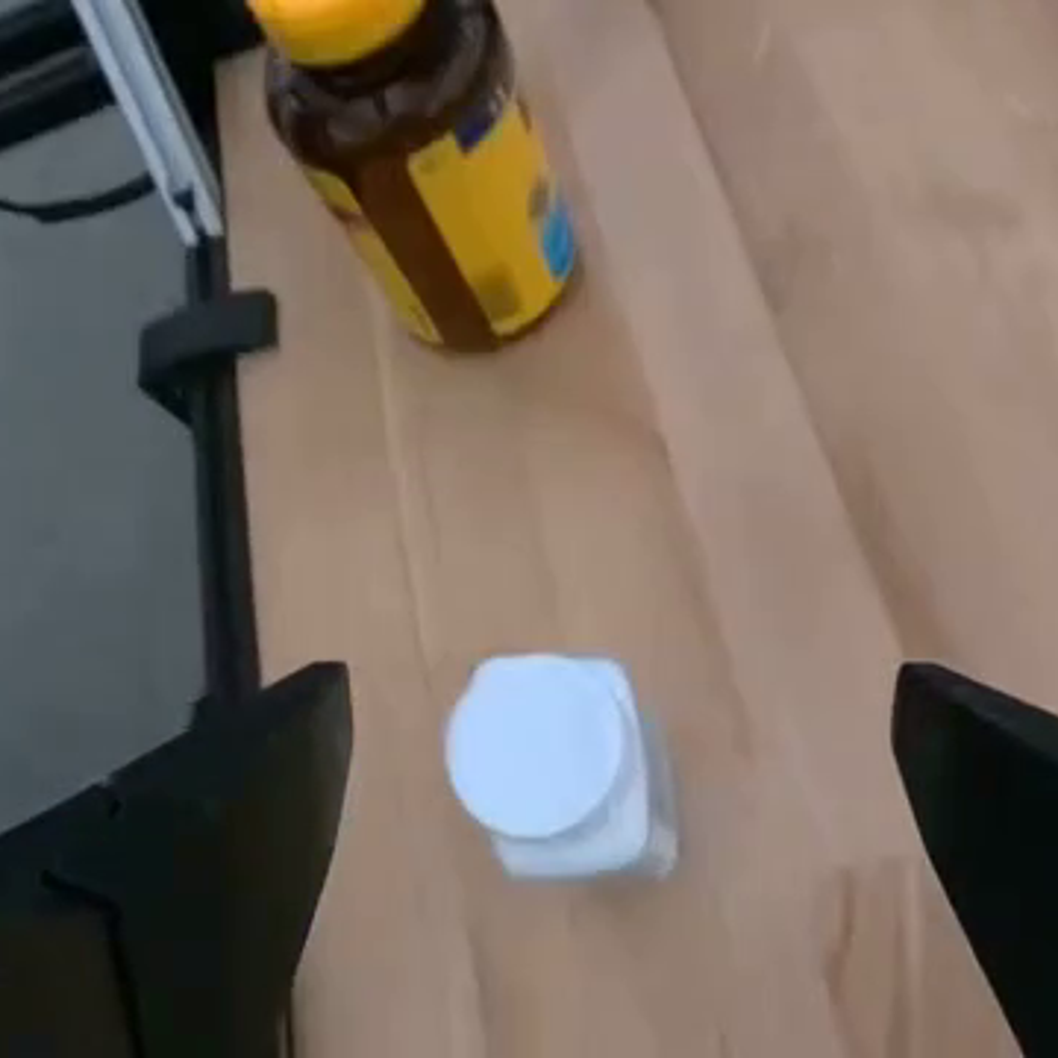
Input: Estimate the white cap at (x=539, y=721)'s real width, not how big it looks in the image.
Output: About 3.8 cm, judging by the image.
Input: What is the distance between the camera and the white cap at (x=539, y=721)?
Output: About 20.3 cm from the camera.
